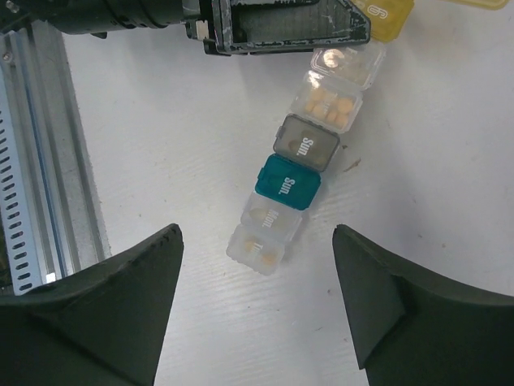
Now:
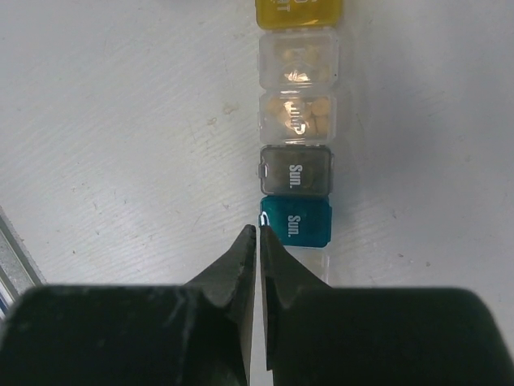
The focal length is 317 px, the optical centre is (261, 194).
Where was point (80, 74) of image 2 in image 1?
[186, 80]
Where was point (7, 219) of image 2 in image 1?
[93, 185]
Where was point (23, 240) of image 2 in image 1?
[100, 202]
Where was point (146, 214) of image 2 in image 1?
[209, 187]
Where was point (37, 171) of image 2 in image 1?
[131, 147]
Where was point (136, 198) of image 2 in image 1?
[204, 173]
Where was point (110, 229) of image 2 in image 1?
[176, 197]
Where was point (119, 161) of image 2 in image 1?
[199, 143]
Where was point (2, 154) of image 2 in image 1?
[108, 133]
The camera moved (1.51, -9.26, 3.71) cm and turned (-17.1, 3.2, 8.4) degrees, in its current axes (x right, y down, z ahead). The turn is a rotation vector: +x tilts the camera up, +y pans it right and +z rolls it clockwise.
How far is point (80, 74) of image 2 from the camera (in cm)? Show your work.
In image 1: (186, 80)
Lens distortion: small
Corrected for the turn = (186, 80) rotated by (17.1, -3.2, -8.4) degrees = (126, -30)
Parallax in y = -30 - 74 = -104 px
Pixels from centre = -30 - 194 = -224 px
Depth = (focal length * move down - pixels from centre * move ahead) / parallax = (317 * (-9.26) - (-224) * 3.71) / (-104) = (-2935.42 - (-831.04)) / (-104) = -2104.38 / (-104) = 20.2 cm
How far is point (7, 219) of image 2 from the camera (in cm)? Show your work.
In image 1: (93, 185)
Lens distortion: small
Corrected for the turn = (93, 185) rotated by (17.1, -3.2, -8.4) degrees = (55, 114)
Parallax in y = 114 - 219 = -105 px
Pixels from centre = 114 - 194 = -80 px
Depth = (focal length * move down - pixels from centre * move ahead) / parallax = (317 * (-9.26) - (-80) * 3.71) / (-105) = (-2935.42 - (-296.8)) / (-105) = -2638.62 / (-105) = 25.1 cm
